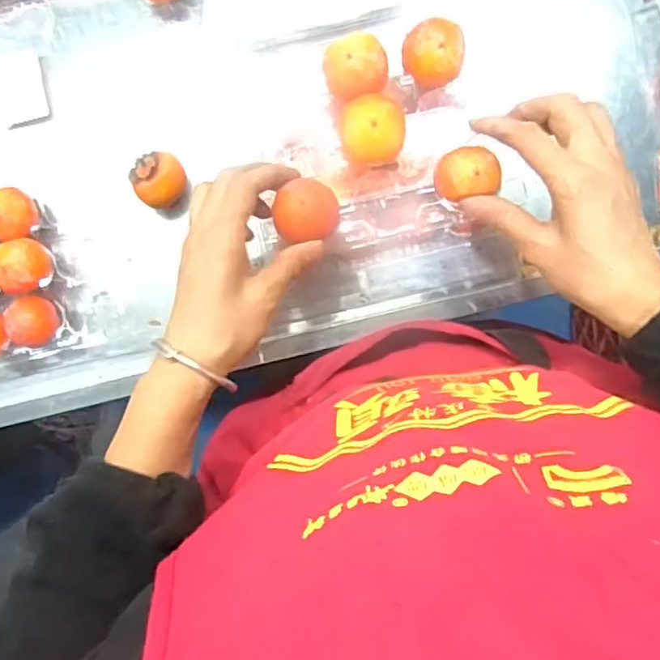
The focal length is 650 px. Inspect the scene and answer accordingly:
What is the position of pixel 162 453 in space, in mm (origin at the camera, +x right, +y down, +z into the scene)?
(-101, 73, 383)

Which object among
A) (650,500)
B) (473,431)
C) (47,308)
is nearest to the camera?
(650,500)

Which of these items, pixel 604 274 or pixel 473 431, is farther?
pixel 604 274

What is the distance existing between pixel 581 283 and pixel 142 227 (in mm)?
368

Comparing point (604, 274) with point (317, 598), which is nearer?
point (317, 598)

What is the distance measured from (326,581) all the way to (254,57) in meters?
0.498

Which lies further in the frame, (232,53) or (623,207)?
(232,53)

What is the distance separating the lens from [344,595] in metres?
0.193

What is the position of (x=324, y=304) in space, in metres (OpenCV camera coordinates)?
(-0.008, -0.028, 0.691)

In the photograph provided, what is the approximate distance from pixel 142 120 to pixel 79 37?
3.46 inches

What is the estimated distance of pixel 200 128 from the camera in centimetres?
58.3

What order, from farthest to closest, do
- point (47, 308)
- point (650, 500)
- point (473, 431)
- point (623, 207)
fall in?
point (47, 308), point (623, 207), point (473, 431), point (650, 500)

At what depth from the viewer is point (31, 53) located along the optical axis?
0.546 metres

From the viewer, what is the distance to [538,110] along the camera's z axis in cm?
42.6

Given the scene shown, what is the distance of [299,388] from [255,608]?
11.49 inches

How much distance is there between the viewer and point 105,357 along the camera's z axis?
588 millimetres

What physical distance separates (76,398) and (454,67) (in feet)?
1.296

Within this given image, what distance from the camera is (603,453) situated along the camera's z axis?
247mm

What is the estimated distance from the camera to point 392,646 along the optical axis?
166 mm

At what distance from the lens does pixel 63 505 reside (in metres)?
0.356

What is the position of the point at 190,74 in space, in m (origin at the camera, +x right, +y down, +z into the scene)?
(-0.127, -0.231, 0.572)

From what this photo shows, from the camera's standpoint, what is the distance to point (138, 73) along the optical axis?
0.562 m

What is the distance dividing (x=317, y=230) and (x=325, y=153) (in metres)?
0.095
